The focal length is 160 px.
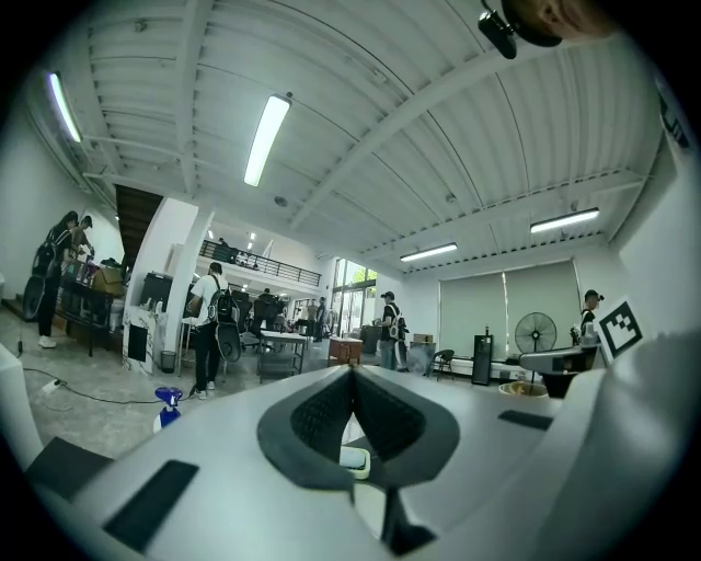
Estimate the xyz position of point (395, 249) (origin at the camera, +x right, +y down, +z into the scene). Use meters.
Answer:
(1.075, -0.785, 3.851)

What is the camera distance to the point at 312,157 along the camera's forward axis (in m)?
1.868

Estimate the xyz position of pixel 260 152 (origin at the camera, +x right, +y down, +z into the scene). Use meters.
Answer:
(-0.993, -1.413, 1.401)

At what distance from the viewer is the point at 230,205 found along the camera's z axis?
2655 millimetres

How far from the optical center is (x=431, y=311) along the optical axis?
494.1 cm

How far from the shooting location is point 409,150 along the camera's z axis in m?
1.634

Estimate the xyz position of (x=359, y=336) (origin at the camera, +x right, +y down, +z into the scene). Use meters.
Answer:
(0.325, 2.067, 6.020)

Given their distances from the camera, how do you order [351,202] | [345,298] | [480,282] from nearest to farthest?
[351,202], [480,282], [345,298]

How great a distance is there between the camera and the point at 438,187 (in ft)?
6.897

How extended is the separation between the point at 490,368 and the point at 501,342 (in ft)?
2.911

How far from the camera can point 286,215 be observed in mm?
3218

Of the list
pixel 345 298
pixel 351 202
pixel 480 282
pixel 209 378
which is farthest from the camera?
pixel 345 298

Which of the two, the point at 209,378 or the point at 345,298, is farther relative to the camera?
the point at 345,298

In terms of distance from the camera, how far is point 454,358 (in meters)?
4.124

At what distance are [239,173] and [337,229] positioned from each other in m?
2.221

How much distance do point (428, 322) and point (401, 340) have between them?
2.597 meters

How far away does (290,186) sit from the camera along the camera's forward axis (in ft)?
7.957

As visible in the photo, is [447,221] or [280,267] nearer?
[447,221]

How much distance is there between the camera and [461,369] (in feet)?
12.565

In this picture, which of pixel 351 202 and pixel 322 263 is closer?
pixel 351 202

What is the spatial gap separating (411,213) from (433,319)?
3.531 metres

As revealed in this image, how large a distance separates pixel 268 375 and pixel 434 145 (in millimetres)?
4481

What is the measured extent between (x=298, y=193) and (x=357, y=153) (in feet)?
4.501
